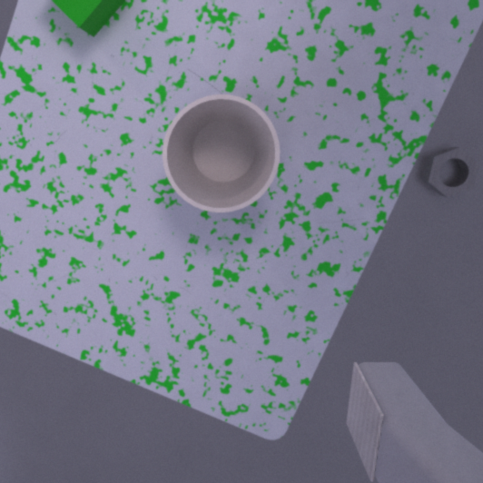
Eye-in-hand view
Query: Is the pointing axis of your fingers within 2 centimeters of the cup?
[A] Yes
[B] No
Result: B
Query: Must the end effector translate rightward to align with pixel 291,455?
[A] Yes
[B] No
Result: A
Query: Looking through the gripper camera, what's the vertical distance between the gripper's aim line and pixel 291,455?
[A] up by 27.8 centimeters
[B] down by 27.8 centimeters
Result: B
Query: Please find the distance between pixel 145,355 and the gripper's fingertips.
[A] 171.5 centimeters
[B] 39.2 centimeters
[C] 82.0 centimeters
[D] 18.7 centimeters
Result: B
